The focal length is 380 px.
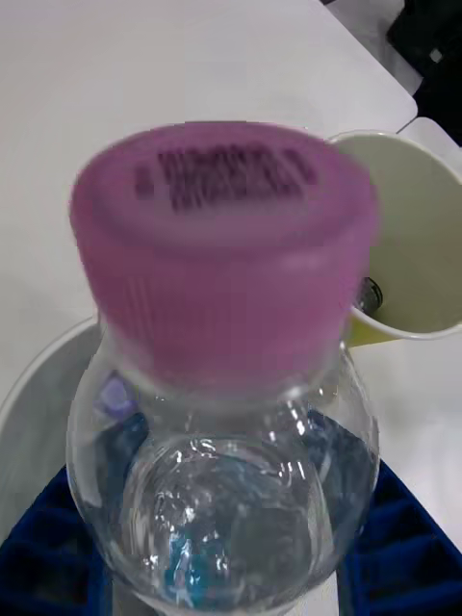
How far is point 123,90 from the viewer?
56.2 cm

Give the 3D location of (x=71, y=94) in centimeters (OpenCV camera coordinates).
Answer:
(-22.6, -30.9, 53.7)

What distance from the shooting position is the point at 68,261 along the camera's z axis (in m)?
0.47

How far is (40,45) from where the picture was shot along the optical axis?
548mm

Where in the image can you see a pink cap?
(226, 241)

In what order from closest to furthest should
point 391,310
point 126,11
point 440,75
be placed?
point 391,310 → point 126,11 → point 440,75

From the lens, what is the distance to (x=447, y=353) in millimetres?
592

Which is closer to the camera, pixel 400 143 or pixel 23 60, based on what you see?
pixel 400 143

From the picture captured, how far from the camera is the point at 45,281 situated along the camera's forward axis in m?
0.46

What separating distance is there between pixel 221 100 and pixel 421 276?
0.42 metres

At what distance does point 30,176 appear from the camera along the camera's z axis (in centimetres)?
48.9

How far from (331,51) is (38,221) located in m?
0.62

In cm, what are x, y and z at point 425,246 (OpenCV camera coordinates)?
(21.2, -6.8, 40.7)

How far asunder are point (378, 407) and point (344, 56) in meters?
0.65

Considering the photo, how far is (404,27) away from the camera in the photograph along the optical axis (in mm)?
2042

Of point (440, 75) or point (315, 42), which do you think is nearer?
point (315, 42)

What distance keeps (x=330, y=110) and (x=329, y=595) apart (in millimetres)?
732

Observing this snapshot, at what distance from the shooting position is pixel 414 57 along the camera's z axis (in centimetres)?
200.7
